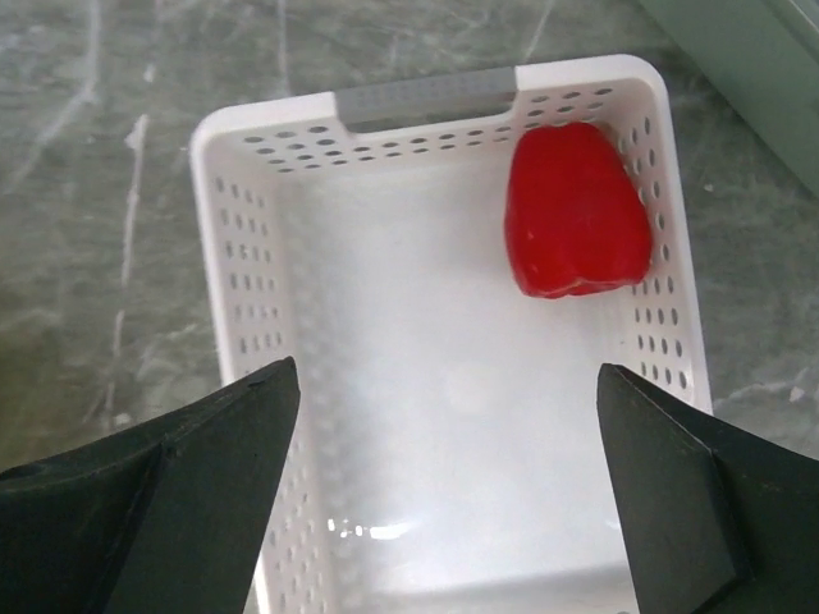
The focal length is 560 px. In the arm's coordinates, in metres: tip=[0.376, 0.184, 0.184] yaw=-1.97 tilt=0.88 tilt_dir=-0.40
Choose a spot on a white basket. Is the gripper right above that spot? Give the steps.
White basket: at (445, 514)
Going straight down, the gripper lands at: (460, 340)
Error right in the picture ~ -0.008 m
Error up in the picture ~ -0.102 m
Picture right, in the arm's axes = (cos(yaw), sin(yaw)) = (cos(-1.97), sin(-1.97)) = (-0.389, -0.921)
Picture up, in the arm's axes = (-sin(yaw), cos(yaw)) = (0.921, -0.389)
Move = error right * picture right + error up * picture up = -0.008 * (-0.389, -0.921) + (-0.102) * (0.921, -0.389) = (-0.091, 0.047) m
Target = tip + move = (0.376, 0.184) + (-0.091, 0.047) = (0.285, 0.231) m
Distance to move = sqrt((-0.091)**2 + 0.047**2) = 0.102 m
Lined up (within 0.02 m)? 0.102 >= 0.02, so no
